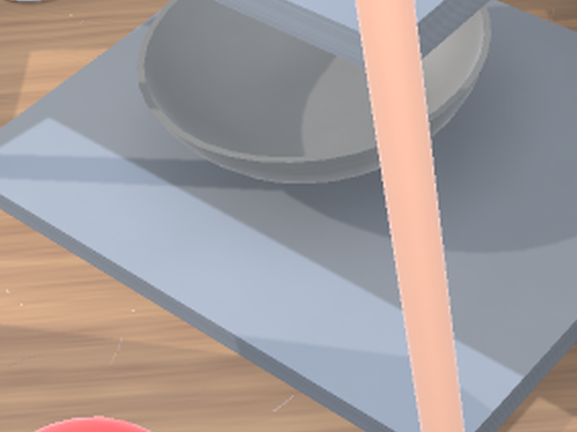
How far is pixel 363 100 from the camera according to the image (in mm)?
640

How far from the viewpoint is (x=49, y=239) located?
632 millimetres

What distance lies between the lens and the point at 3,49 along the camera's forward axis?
2.405ft

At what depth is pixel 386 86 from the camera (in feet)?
1.237

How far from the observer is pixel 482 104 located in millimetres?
632

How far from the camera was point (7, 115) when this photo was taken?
69.6cm
